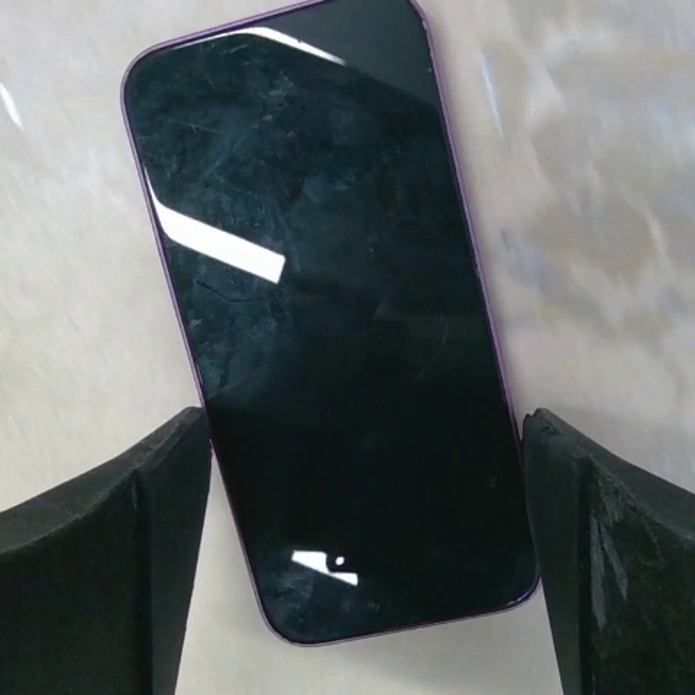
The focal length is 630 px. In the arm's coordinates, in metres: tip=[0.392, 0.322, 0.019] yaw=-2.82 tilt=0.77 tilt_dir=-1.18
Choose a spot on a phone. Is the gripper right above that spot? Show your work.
Phone: at (332, 319)
Spot straight below the gripper: (370, 419)
Gap right in the image ≈ -0.009 m
Gap up in the image ≈ 0.024 m
Image right, in the arm's axes = (cos(yaw), sin(yaw)) = (cos(-2.82), sin(-2.82)) = (-0.949, -0.316)
Image up, in the arm's axes = (-sin(yaw), cos(yaw)) = (0.316, -0.949)
Move = gap right × image right + gap up × image up = -0.009 × (-0.949, -0.316) + 0.024 × (0.316, -0.949) = (0.016, -0.020) m
New position = tip + move = (0.392, 0.322) + (0.016, -0.020) = (0.408, 0.302) m
Length of the move = √(0.016² + (-0.020)²) = 0.026 m
Lined up (within 0.02 m)? 0.026 ≥ 0.02, so no
